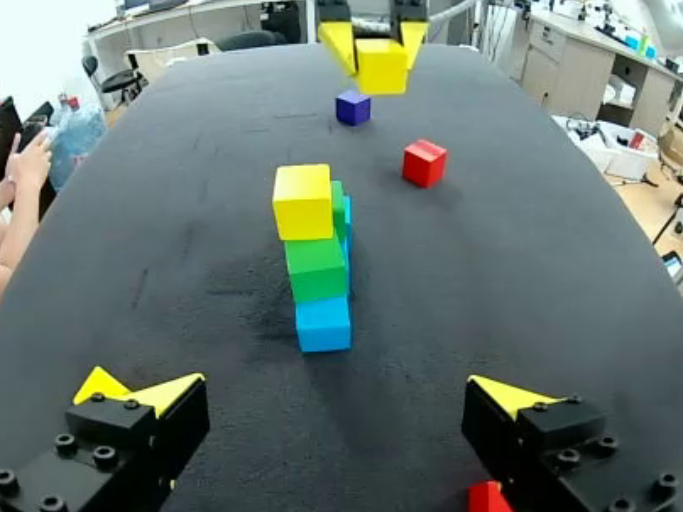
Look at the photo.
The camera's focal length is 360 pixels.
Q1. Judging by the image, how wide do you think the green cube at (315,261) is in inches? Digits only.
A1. 1.2

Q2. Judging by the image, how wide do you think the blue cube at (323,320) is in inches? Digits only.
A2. 1.2

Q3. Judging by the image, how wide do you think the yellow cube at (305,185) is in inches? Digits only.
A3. 1.2

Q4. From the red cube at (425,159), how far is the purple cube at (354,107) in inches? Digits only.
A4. 5.2

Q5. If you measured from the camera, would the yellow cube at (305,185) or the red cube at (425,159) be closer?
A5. yellow cube

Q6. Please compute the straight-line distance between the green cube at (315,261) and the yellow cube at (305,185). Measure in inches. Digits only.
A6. 1.6

